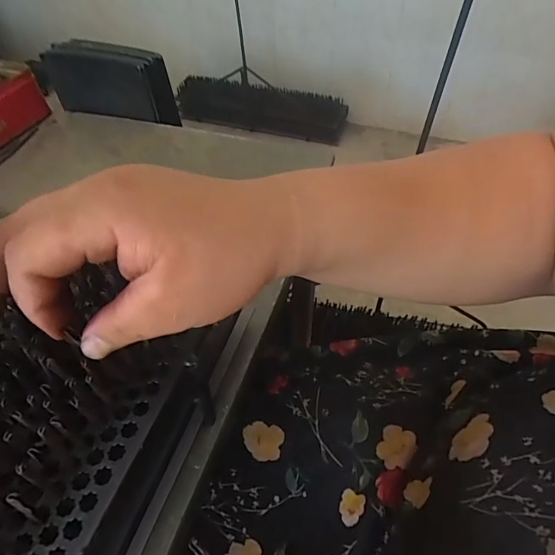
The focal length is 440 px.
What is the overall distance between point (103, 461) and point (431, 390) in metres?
0.266

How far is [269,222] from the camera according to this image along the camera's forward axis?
191mm

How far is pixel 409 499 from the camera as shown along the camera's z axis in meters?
0.302

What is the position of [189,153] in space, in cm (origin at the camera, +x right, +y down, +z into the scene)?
(-10.4, -14.6, 52.4)

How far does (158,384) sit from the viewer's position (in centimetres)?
24.4

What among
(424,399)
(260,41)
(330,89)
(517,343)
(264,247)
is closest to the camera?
(264,247)

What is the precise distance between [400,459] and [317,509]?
3.05 inches

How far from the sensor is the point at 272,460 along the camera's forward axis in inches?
15.04

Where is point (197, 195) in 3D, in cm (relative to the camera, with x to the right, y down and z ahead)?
(-3.2, -3.3, 17.7)

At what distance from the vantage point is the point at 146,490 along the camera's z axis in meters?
0.242

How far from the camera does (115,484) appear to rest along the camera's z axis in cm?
20.9

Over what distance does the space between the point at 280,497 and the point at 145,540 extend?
133 mm

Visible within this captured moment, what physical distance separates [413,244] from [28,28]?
1842mm

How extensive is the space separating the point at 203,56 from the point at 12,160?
115.0cm

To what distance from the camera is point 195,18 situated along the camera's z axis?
1.342 metres

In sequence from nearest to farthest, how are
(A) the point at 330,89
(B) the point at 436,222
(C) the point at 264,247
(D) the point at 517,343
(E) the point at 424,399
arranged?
(C) the point at 264,247, (B) the point at 436,222, (E) the point at 424,399, (D) the point at 517,343, (A) the point at 330,89

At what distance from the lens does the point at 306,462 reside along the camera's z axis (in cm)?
37.0

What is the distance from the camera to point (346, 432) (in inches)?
14.57

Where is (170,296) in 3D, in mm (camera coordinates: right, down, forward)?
(-43, 8, 178)

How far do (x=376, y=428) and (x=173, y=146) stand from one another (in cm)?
38.9

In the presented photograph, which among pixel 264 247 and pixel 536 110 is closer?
pixel 264 247

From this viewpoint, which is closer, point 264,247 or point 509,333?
point 264,247

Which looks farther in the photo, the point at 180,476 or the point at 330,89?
the point at 330,89
